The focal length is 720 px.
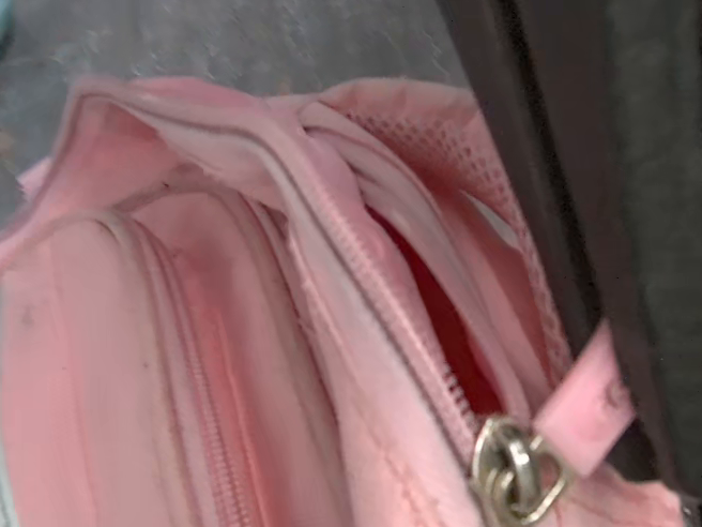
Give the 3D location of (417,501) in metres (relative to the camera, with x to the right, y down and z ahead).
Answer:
(0.008, 0.028, 0.086)

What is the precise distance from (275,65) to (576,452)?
1.230 feet

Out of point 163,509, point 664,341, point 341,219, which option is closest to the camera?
point 664,341

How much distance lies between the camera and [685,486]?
8.4 cm

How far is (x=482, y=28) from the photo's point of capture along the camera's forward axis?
93 millimetres

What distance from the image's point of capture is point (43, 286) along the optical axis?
0.600 ft

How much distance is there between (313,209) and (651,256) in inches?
2.05

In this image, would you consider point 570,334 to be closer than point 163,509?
Yes

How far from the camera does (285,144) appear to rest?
121 millimetres

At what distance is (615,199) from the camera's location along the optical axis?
74 millimetres

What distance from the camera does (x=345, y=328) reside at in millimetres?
98

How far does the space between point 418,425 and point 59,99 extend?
42.8cm

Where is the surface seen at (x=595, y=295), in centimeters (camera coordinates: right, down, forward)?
(3.2, 0.4, 9.1)

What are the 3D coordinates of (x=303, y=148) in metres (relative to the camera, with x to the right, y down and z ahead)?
(-0.007, -0.016, 0.119)

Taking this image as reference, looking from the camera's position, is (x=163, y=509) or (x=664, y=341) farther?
(x=163, y=509)

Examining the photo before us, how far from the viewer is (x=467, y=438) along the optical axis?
0.09m

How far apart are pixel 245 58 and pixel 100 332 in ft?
0.99

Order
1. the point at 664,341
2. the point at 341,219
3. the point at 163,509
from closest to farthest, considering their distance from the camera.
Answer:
1. the point at 664,341
2. the point at 341,219
3. the point at 163,509

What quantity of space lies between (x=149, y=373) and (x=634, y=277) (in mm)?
111

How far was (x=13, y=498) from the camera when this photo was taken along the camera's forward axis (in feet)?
0.52

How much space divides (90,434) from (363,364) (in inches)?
3.43

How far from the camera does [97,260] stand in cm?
17.8
